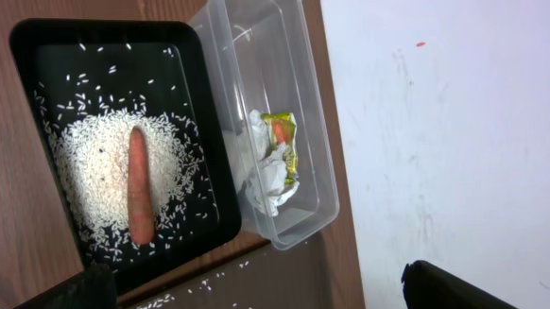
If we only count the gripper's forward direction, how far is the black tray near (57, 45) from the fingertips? 25.8 cm
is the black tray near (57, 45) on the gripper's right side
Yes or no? No
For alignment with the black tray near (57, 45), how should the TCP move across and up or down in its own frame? 20.1 cm left and 5.0 cm up
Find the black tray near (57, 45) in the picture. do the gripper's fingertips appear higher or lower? Lower
